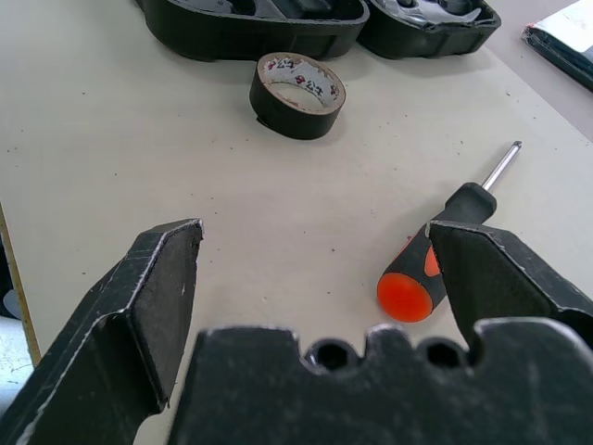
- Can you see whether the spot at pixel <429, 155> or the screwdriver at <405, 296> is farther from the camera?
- In this photo, of the spot at pixel <429, 155> and the screwdriver at <405, 296>, the more distant one is the spot at pixel <429, 155>.
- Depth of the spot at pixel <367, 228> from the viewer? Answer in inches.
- Seen from the camera, the spot at pixel <367, 228> lies at a depth of 6.7 in.
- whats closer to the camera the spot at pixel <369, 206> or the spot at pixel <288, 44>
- Of the spot at pixel <369, 206> and the spot at pixel <288, 44>, nearest the camera position is the spot at pixel <369, 206>.
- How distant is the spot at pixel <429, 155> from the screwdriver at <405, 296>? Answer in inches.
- The real-world distance between the screwdriver at <405, 296> and the spot at pixel <429, 155> is approximately 4.4 in.
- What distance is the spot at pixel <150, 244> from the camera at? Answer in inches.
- From the look of it, the spot at pixel <150, 244> is 2.9 in from the camera.
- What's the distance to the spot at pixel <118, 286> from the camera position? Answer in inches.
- The camera sees the spot at pixel <118, 286> at a depth of 2.5 in.
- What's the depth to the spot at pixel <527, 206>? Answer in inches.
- The distance from the camera to the spot at pixel <527, 206> is 8.6 in.
